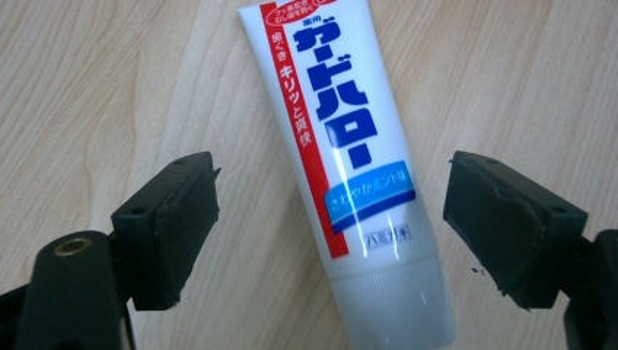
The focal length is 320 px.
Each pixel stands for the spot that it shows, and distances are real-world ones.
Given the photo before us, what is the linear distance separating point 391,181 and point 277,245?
0.191 feet

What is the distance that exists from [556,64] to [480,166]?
0.099m

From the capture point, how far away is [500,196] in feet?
0.256

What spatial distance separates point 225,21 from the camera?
156 mm

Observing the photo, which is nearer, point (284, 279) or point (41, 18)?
point (284, 279)

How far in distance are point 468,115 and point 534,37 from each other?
0.166 feet

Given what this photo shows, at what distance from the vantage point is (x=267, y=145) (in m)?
0.144

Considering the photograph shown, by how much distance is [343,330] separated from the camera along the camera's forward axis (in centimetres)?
12.9

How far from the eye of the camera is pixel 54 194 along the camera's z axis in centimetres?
14.5

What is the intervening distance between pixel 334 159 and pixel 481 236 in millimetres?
50

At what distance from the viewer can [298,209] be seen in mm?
138

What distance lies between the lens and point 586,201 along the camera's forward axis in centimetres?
13.3

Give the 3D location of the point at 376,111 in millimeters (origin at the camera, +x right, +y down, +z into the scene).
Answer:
(25, -23, 115)

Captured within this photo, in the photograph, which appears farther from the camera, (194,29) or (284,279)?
(194,29)

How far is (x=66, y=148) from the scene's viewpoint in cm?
14.9

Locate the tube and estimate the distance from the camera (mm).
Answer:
(343, 153), 110 mm

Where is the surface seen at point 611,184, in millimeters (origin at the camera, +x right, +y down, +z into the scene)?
(129, 4, 134)

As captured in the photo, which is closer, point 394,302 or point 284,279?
point 394,302
